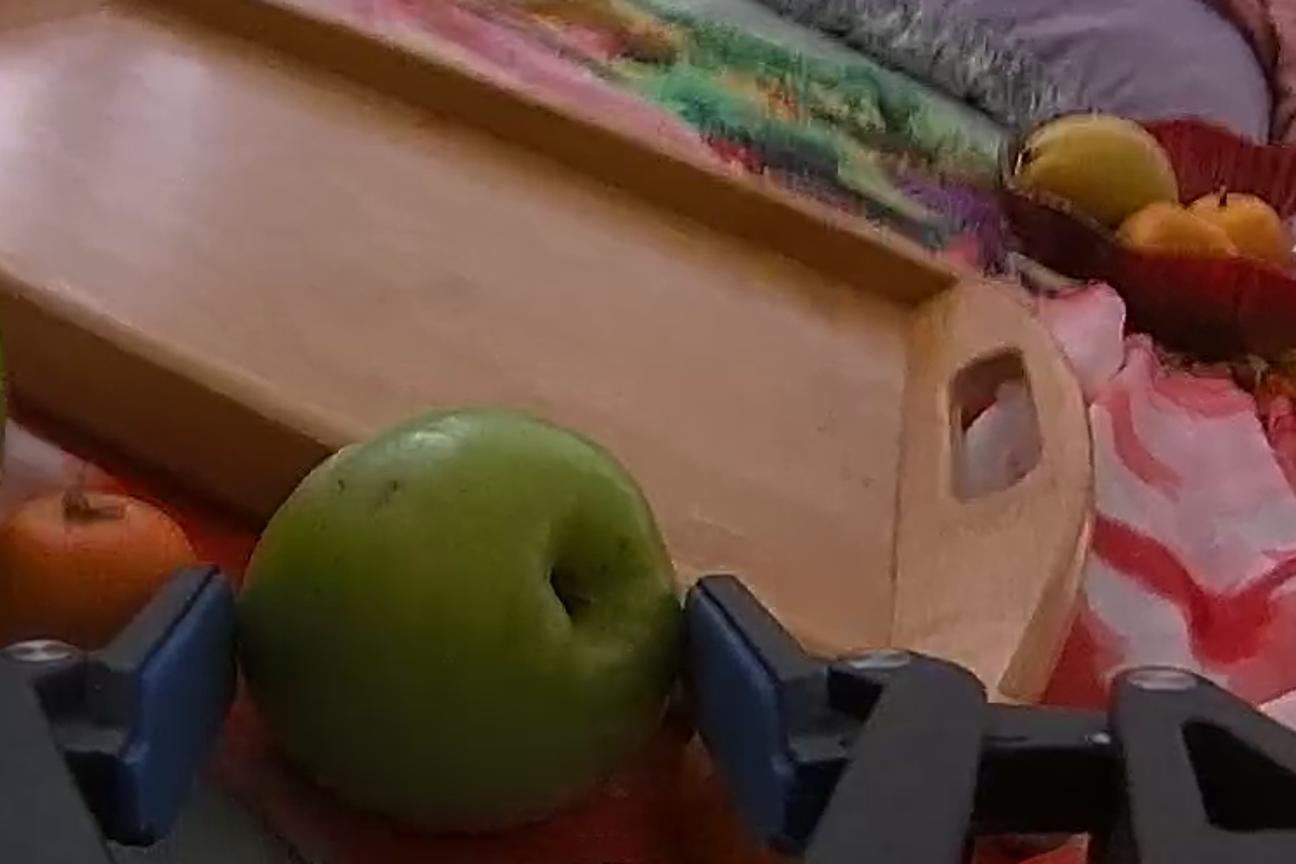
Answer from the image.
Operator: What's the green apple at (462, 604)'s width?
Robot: 4.7cm
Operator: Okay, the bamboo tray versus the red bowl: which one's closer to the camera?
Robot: the bamboo tray
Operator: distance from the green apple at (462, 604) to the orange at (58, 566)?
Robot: 6.5cm
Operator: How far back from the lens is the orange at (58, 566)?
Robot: 16.3cm
